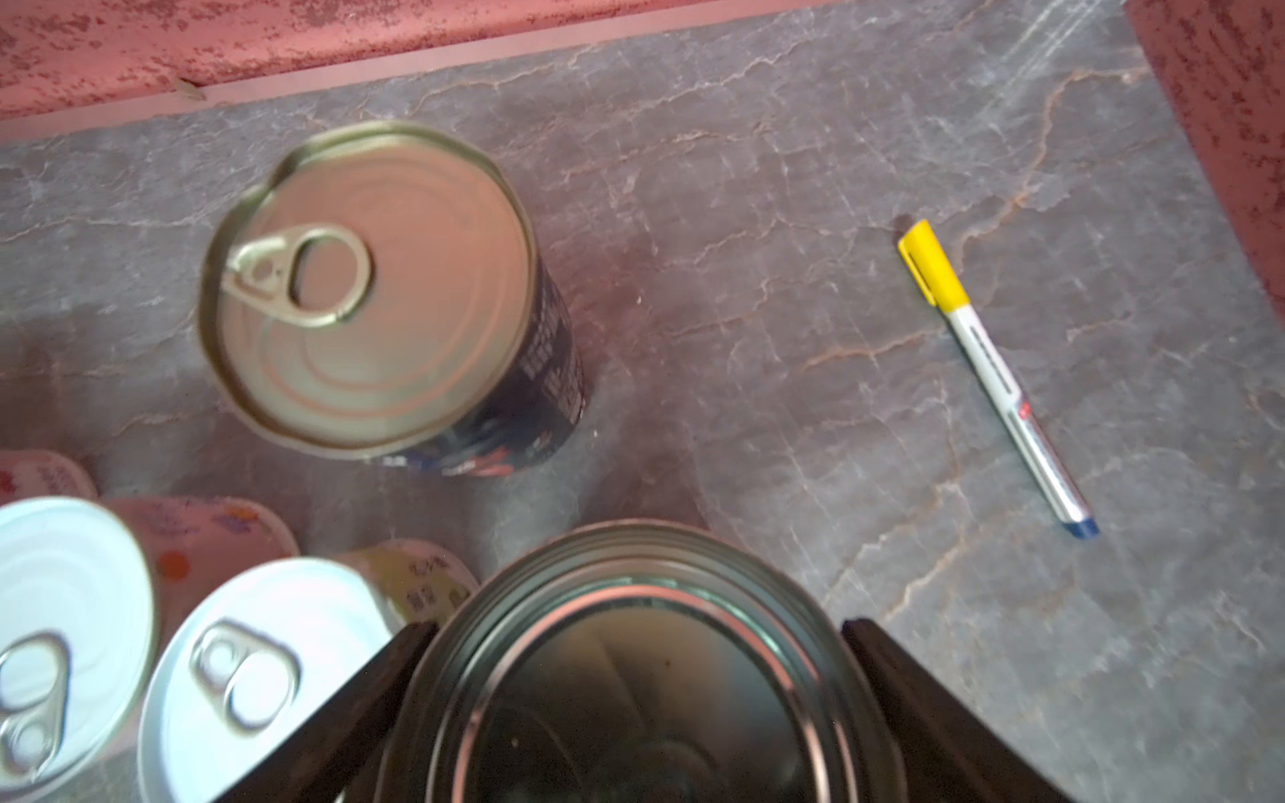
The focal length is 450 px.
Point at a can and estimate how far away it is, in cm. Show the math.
Location: (385, 327)
Opposite edges: (220, 385), (538, 252)
Apparent size = sqrt((538 - 220)^2 + (385 - 252)^2) = 345 px
Real size: about 7.3 cm
Depth = focal length * real size / apparent size = 450 * 7.3 / 345 = 9.5 cm
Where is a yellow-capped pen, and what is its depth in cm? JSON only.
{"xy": [921, 249], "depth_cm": 20.8}
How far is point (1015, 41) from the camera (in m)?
0.245
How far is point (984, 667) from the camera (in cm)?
18.0
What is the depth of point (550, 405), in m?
0.144
